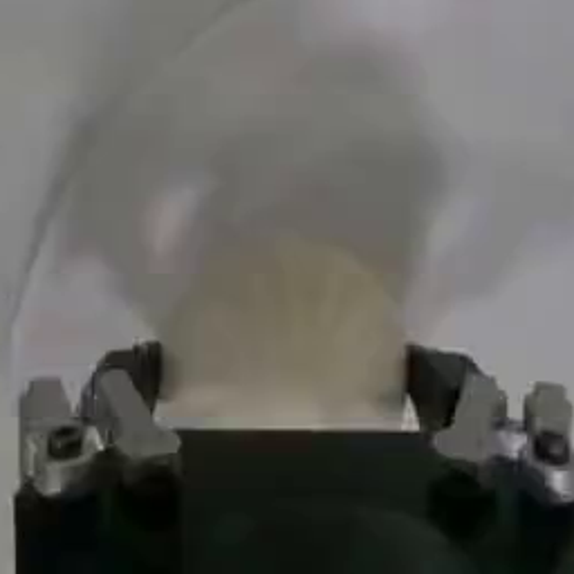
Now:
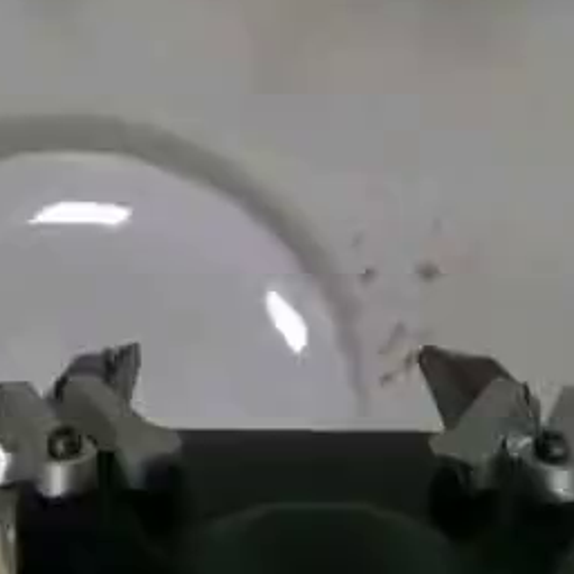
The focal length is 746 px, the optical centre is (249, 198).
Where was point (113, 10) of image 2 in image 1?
out of view
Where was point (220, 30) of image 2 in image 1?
out of view
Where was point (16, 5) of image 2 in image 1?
out of view
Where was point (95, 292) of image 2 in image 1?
[494, 175]
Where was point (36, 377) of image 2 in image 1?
[414, 306]
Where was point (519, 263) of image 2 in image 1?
out of view
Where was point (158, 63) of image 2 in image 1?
out of view
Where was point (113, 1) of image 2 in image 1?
out of view
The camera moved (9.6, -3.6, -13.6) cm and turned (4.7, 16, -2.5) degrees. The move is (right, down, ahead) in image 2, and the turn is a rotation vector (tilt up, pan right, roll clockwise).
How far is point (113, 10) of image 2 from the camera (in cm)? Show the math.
Same point in image 1: out of view, so can't triangulate
Estimated depth: about 43.0 cm
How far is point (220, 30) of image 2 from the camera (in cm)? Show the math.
Same point in image 1: out of view, so can't triangulate
Estimated depth: about 44.7 cm
